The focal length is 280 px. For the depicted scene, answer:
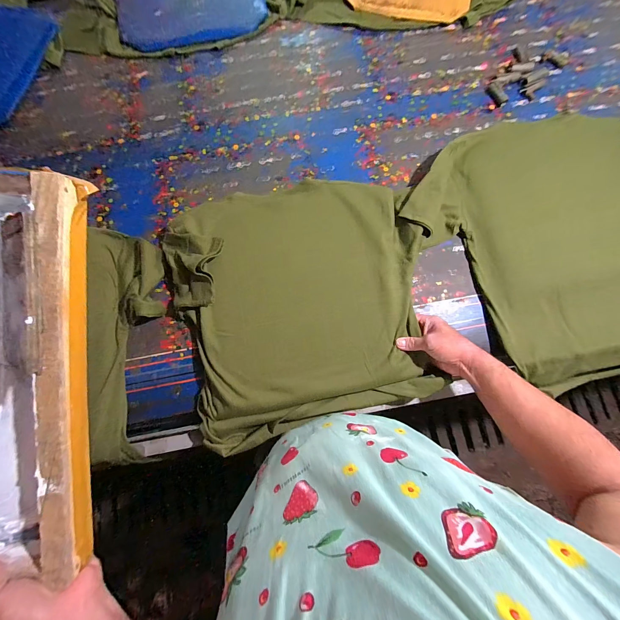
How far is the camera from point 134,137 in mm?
666

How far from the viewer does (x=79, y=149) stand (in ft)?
2.18

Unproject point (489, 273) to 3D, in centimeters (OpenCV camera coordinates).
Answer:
(36.4, -7.4, 55.9)

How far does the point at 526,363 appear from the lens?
1.680 ft

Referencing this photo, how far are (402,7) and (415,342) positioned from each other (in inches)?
35.50

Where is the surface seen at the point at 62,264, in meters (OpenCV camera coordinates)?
(-0.247, -0.045, 0.275)

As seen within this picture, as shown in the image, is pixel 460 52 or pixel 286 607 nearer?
pixel 286 607

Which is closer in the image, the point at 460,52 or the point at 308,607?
the point at 308,607

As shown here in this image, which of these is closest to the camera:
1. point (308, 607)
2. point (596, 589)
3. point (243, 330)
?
point (596, 589)

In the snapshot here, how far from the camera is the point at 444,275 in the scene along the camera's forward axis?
0.58 metres

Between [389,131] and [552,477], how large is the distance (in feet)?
2.38

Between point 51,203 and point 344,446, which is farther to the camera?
point 344,446

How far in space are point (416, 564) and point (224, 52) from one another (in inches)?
41.49

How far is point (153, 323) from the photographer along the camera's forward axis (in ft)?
1.83

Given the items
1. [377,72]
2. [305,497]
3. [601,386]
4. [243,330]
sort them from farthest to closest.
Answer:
[601,386]
[377,72]
[243,330]
[305,497]

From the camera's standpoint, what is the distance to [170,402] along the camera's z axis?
0.54 m

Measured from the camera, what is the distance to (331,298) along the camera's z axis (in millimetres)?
549

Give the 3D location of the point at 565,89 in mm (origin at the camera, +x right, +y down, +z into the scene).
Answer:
(664, -574, 720)

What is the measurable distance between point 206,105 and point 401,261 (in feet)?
2.01

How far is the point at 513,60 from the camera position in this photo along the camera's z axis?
2.315 ft

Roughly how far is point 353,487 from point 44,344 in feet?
1.11

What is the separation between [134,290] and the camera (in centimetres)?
54.6

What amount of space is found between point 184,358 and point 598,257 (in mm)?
867
